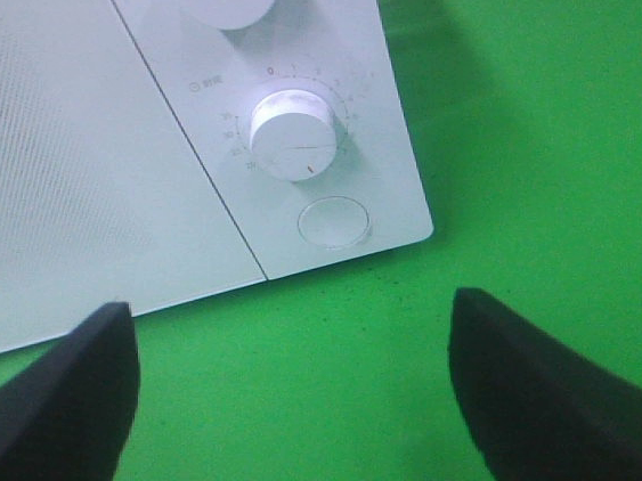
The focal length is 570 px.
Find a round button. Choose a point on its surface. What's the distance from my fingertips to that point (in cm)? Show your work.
Where the fingertips would meet: at (282, 335), depth ≈ 12.0 cm
Round button: at (334, 222), depth ≈ 28.6 cm
Forward = object depth − fingertip depth = 28.6 − 12.0 = 16.6 cm
Right of the fingertips ≈ 2.7 cm
Down from the fingertips ≈ -1.3 cm
Straight-line distance = √(forward² + right² + down²) = √(16.6² + 2.7² + (-1.3)²) = 16.9 cm
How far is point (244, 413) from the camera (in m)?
0.277
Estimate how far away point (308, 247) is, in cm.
29.8
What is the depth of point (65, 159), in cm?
26.3
